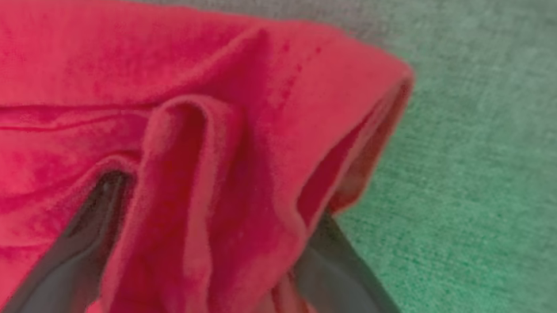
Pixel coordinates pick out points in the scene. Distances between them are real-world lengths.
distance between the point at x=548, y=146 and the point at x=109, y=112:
9.0 centimetres
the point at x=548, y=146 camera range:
8.4 centimetres
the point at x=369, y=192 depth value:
9.0 centimetres
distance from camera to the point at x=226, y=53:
7.6 centimetres
